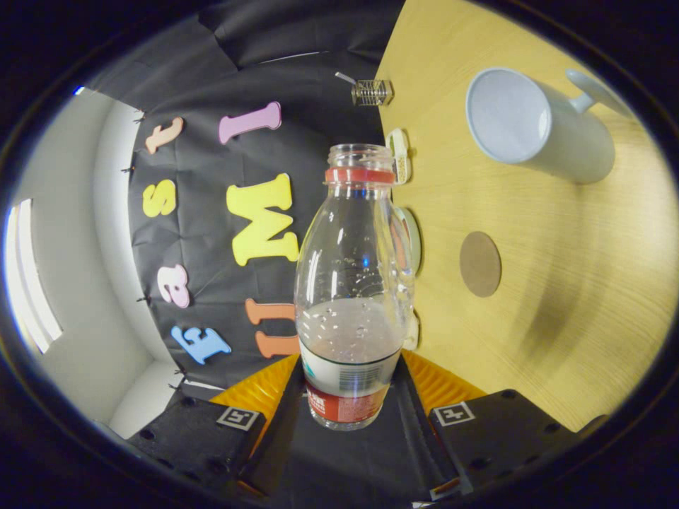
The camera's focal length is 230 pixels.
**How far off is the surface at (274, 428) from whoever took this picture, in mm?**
Estimated at 65 mm.

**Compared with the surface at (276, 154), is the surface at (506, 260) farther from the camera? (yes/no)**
no

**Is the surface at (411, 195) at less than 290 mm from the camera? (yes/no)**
no

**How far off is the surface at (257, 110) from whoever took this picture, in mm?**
That's 742 mm.

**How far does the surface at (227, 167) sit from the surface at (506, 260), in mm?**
About 969 mm, straight-line.

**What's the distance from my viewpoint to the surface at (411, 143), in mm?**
Roughly 506 mm from the viewpoint.

